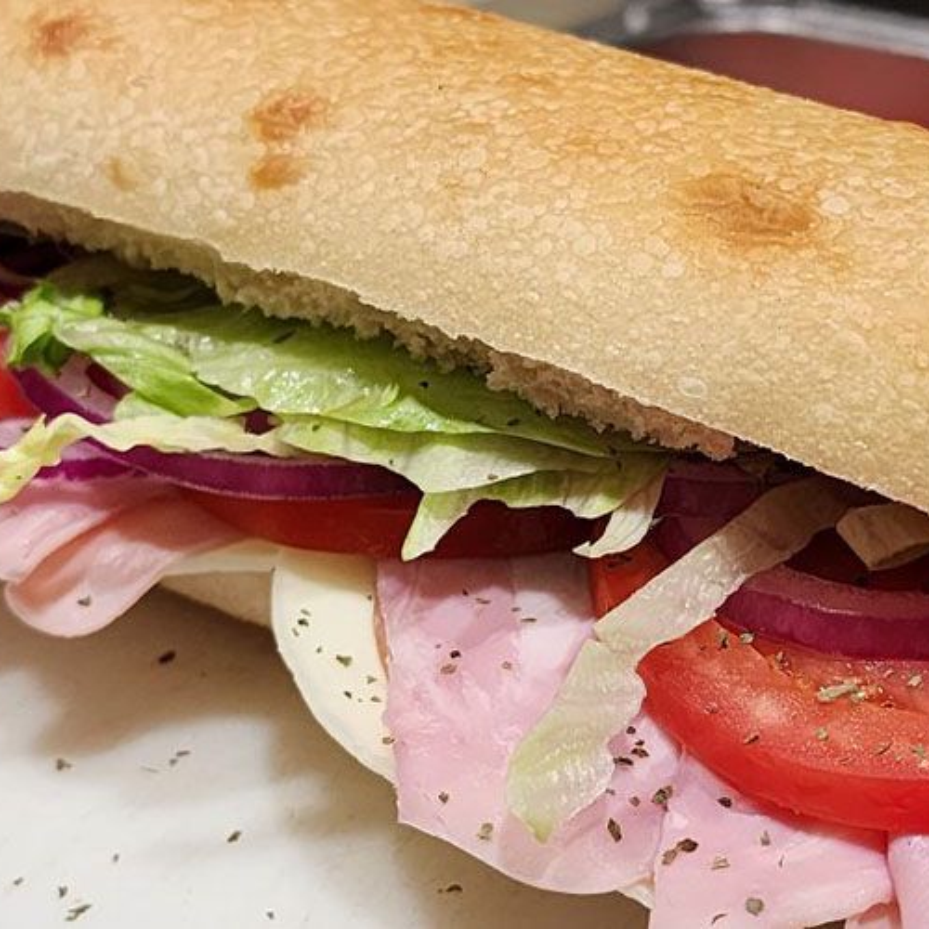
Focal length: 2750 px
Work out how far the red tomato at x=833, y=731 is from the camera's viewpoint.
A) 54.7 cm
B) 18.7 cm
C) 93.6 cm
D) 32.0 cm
D
